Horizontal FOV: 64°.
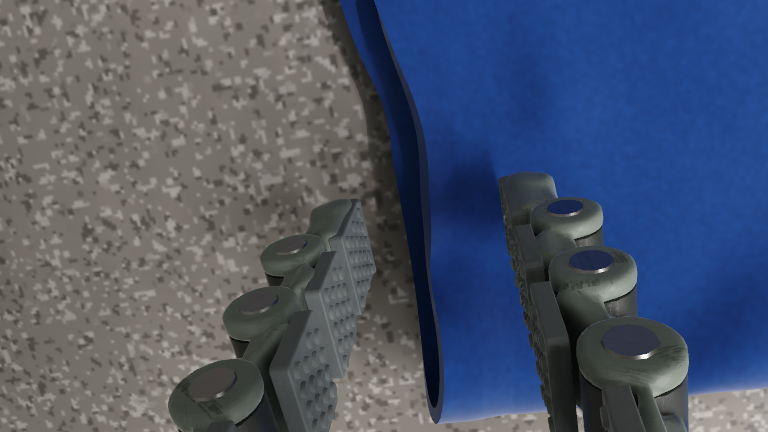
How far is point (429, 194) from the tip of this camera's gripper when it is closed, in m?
0.028

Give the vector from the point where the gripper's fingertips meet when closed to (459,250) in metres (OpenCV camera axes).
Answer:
(0.010, 0.000, 0.032)

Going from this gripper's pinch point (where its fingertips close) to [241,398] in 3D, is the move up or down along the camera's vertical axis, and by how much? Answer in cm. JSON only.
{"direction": "down", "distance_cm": 1.8}

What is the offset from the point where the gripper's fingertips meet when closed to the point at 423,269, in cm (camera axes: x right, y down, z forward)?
(0.0, 0.6, 4.0)

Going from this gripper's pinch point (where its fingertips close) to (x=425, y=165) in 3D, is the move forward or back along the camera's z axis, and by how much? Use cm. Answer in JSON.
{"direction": "forward", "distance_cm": 2.2}

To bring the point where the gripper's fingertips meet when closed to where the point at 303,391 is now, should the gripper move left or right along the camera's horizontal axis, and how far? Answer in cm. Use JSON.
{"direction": "left", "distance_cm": 2.5}

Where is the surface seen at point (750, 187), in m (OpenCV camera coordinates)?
(0.101, -0.008, 0.171)

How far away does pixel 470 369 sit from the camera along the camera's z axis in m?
0.168

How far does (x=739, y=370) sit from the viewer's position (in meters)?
0.174

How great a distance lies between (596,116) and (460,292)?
61 mm

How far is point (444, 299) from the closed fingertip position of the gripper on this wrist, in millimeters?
30

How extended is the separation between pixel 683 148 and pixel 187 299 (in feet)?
0.543

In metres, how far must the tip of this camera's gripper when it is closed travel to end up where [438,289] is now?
0.030

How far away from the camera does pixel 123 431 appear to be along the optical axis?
0.773 ft

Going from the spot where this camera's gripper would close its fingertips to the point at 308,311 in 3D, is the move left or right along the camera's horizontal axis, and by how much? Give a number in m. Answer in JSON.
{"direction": "left", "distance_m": 0.026}

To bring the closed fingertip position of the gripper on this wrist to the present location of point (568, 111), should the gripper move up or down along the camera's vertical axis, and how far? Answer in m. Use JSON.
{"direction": "up", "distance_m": 0.038}

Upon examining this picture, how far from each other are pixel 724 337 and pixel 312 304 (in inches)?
4.84

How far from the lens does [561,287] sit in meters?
0.107

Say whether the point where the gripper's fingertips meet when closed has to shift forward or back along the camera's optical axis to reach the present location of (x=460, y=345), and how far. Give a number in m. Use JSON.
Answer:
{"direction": "forward", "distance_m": 0.020}

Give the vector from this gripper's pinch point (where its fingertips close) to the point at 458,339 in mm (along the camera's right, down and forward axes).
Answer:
(9, 23, 20)
